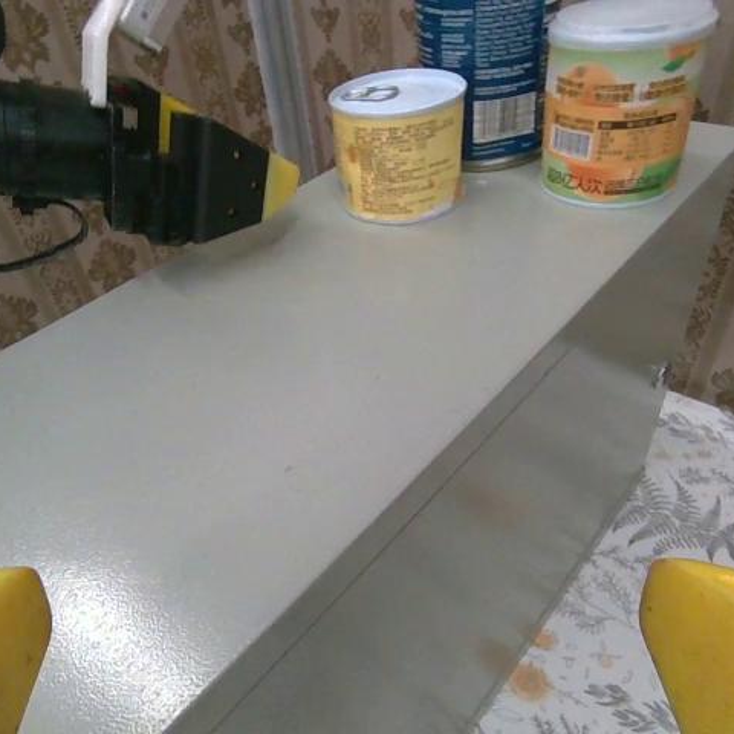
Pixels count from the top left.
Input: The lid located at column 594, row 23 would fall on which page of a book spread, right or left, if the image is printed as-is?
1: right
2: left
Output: 1
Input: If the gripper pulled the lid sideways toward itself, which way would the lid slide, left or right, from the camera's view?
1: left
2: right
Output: 1
